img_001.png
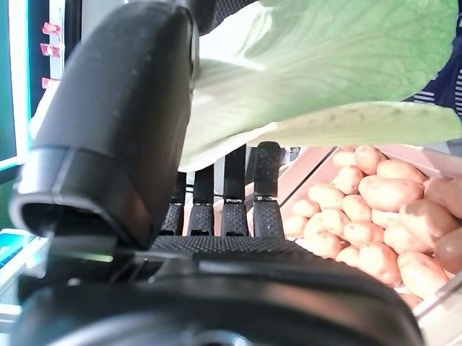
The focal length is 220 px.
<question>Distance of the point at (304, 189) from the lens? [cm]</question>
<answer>About 57.5 cm</answer>
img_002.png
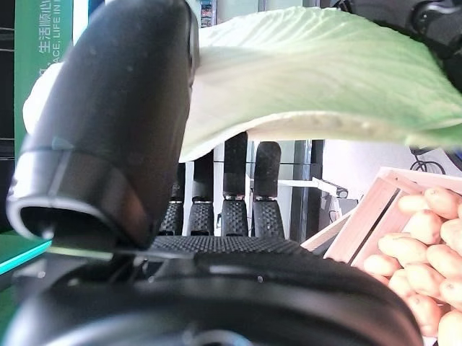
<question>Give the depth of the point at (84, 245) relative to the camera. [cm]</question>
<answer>About 5.1 cm</answer>
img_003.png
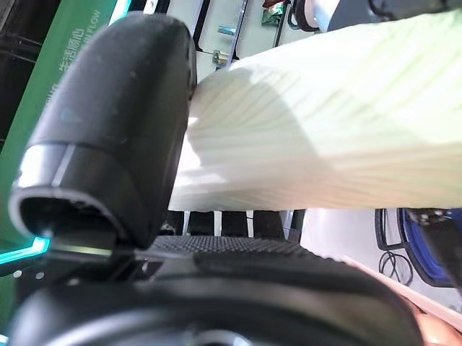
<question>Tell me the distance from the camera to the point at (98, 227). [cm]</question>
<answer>About 5.5 cm</answer>
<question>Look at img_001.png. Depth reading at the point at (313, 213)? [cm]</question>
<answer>About 51.1 cm</answer>
